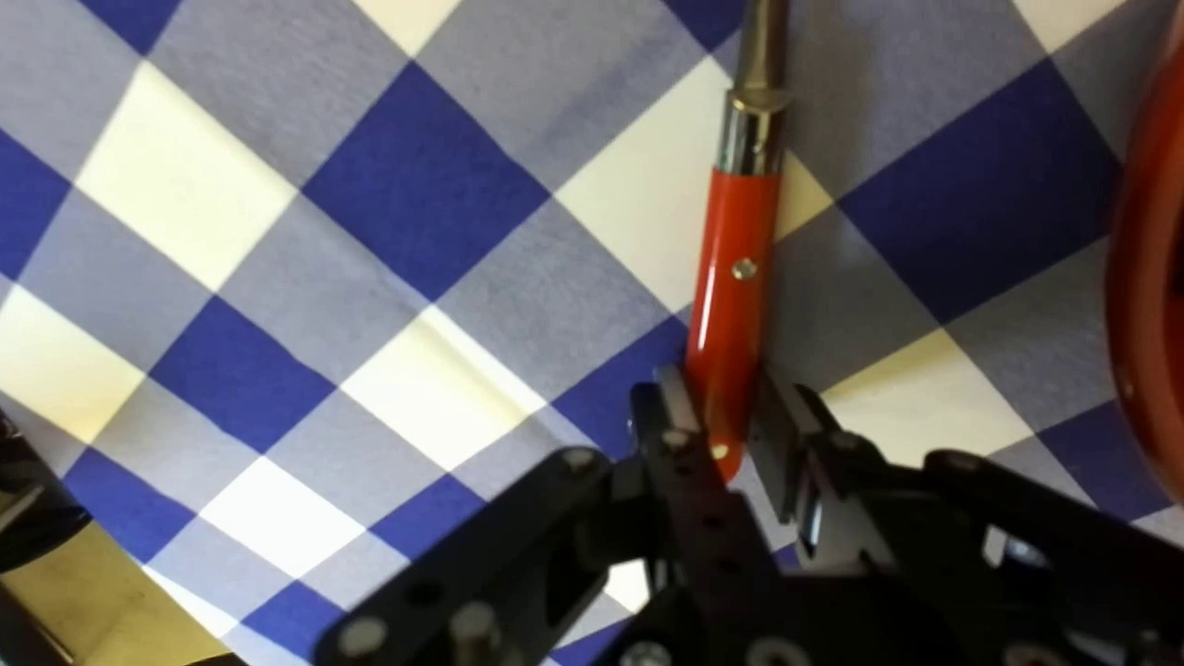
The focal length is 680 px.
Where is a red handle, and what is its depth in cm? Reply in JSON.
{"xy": [742, 200], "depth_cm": 13.8}
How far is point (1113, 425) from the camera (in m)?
0.17
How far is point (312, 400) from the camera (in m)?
0.20
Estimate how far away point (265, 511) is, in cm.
22.7
